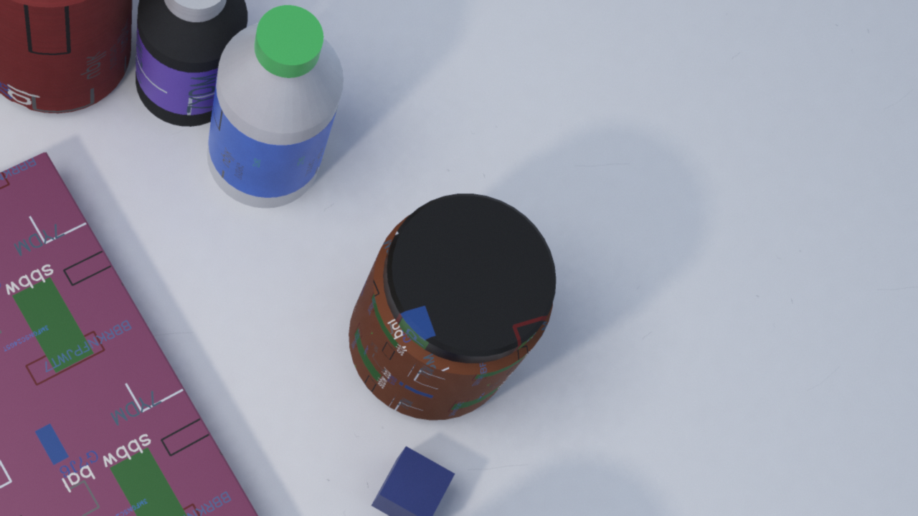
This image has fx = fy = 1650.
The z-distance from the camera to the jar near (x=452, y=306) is 73.5 cm.
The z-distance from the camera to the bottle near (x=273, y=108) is 75.4 cm.
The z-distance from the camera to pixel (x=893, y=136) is 94.1 cm.
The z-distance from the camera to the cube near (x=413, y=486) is 79.0 cm.
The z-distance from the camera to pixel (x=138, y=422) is 77.2 cm.
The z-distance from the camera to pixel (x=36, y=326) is 77.7 cm.
